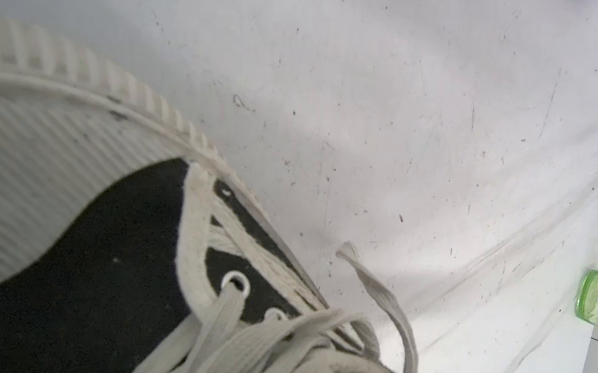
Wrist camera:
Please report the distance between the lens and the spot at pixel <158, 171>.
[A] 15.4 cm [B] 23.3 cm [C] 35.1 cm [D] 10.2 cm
D

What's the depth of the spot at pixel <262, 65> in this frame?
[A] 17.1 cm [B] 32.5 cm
A

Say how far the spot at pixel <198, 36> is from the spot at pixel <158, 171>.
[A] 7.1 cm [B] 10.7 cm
A

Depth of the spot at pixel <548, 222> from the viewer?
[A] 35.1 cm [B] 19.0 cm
A

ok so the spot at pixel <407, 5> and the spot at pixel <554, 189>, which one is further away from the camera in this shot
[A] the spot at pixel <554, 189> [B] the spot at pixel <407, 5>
A

